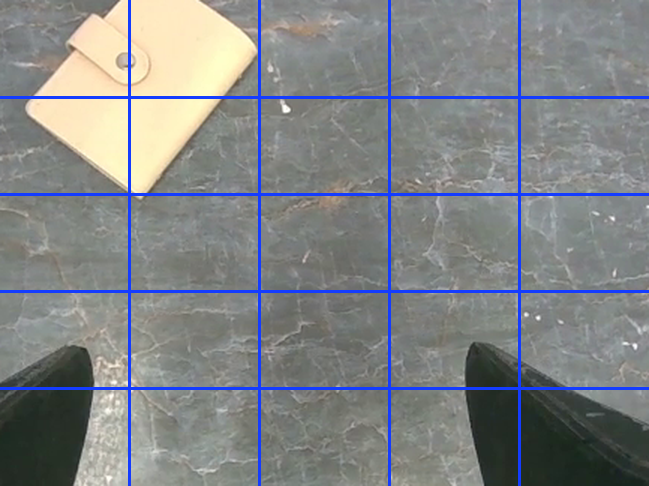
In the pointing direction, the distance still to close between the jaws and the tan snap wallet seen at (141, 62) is 21.8 centimetres.
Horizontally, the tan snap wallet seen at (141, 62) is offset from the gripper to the left.
